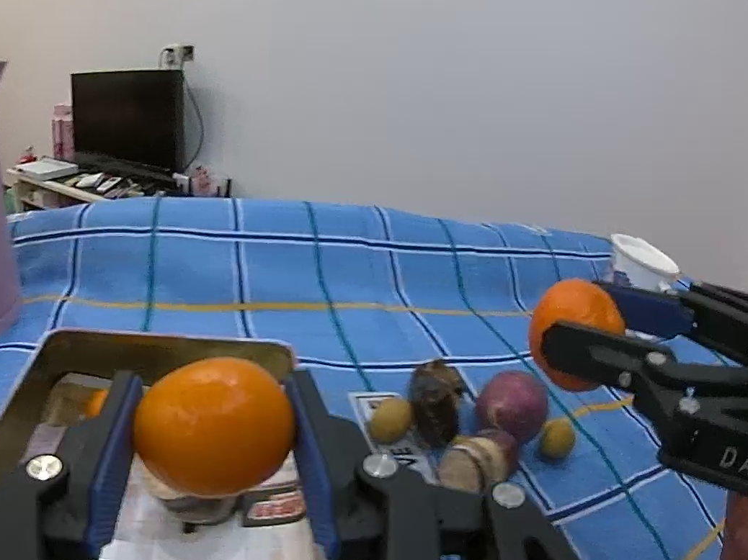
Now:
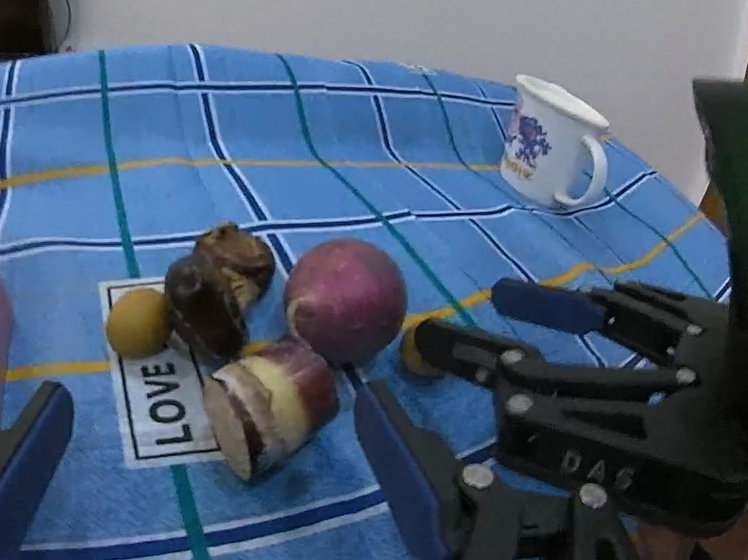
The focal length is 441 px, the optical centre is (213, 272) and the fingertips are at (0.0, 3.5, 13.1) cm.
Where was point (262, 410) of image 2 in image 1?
[488, 465]
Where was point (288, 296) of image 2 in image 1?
[484, 405]
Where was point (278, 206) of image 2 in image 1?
[453, 345]
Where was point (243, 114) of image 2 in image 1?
[417, 270]
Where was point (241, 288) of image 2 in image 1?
[457, 400]
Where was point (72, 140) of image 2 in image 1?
[292, 278]
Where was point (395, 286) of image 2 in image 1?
[544, 399]
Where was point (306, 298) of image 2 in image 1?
[497, 405]
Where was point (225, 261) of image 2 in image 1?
[443, 383]
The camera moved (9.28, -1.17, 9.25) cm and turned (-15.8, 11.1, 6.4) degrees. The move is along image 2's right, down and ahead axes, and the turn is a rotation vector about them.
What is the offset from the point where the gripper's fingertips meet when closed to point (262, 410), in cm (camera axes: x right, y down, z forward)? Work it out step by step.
Match in image 1: (488, 465)
Lens distortion: too large to triangulate
Depth by eye: about 12.5 cm
Right of the camera: about 1.4 cm
Down from the camera: about 4.1 cm
From the fingertips = (right, down, depth) - fingertips = (1.4, 4.1, 12.5) - (0.0, 3.5, 13.1) = (1.4, 0.6, -0.6) cm
Is that point where the fingertips would close? yes
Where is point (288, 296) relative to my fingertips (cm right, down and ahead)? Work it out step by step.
Match in image 1: (484, 405)
Lens distortion: too large to triangulate
Depth by eye: about 16.7 cm
Right of the camera = (x - centre x) * depth / focal length = (288 - 213) * 16.7 / 441 = 2.8 cm
Down from the camera = (y - centre y) * depth / focal length = (296 - 272) * 16.7 / 441 = 0.9 cm
From the fingertips = (right, down, depth) - fingertips = (2.8, 0.9, 16.7) - (0.0, 3.5, 13.1) = (2.8, -2.6, 3.6) cm
Is that point where the fingertips would close? no
